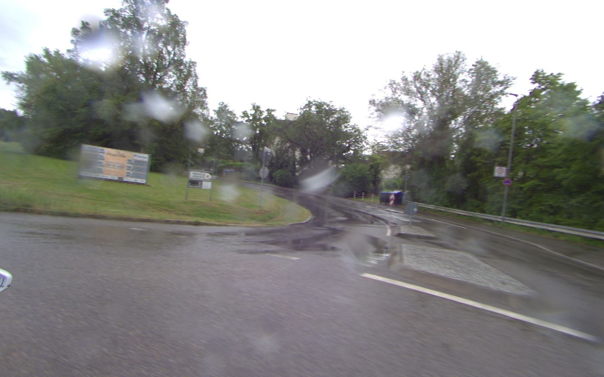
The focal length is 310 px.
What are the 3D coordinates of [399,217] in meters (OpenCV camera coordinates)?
(6.80, 1.43, 22.05)

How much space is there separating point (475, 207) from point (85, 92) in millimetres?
54809

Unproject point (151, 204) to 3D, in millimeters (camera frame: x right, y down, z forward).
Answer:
(-6177, 300, 12655)

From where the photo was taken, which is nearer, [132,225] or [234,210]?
[132,225]

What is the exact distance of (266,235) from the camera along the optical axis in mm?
9490

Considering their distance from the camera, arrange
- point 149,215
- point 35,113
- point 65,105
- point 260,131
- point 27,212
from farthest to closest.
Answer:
point 260,131
point 35,113
point 65,105
point 149,215
point 27,212

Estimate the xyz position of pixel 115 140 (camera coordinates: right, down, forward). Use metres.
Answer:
(-25.60, -7.36, 42.25)

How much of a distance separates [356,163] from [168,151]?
2809 cm

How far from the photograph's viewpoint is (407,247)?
348 inches

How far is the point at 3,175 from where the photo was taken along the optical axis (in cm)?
1527

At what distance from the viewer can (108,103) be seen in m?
32.3

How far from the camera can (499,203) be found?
71.5 ft

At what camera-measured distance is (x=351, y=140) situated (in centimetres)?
4918

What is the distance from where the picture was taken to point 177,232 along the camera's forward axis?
327 inches

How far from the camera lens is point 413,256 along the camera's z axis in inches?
299

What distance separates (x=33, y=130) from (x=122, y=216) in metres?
58.3

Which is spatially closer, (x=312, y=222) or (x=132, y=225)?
(x=132, y=225)

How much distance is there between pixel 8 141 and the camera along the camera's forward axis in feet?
167

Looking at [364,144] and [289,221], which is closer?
[289,221]

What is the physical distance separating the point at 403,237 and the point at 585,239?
9.85 meters

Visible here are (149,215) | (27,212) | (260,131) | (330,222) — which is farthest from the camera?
(260,131)

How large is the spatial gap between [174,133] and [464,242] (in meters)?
43.1

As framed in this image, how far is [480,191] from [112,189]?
2630cm
